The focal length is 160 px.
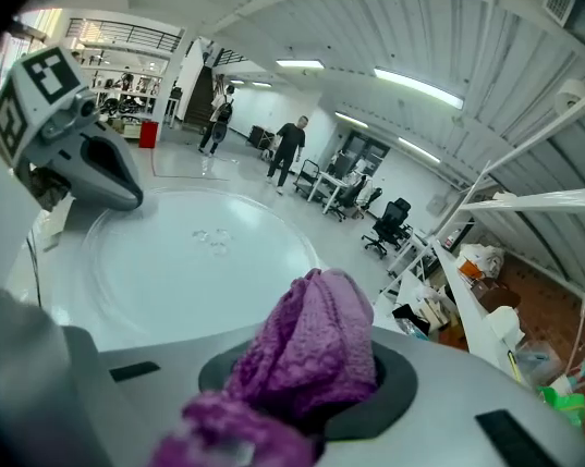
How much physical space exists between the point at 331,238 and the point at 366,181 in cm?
153.0

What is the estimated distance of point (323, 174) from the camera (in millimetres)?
3337

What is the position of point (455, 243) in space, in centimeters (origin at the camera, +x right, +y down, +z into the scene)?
(161.1, 8.9, 116.9)

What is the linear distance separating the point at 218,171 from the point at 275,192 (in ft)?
4.019

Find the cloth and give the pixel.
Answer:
(314, 339)

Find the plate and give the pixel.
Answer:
(175, 267)

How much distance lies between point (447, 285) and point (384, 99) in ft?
12.541

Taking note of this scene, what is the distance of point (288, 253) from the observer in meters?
0.205

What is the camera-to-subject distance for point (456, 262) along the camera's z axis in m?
0.654

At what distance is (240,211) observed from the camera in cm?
23.9

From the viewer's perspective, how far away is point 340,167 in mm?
3572

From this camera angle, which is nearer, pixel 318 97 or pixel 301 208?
pixel 301 208

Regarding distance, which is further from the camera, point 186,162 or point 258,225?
point 186,162

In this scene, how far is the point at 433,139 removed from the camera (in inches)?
111.69

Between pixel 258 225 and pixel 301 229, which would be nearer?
pixel 258 225

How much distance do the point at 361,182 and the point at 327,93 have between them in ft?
10.494

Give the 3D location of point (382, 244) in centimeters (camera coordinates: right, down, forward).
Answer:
(217.3, 25.9, 358.5)

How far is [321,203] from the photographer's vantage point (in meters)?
4.198

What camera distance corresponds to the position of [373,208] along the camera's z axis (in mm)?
5569
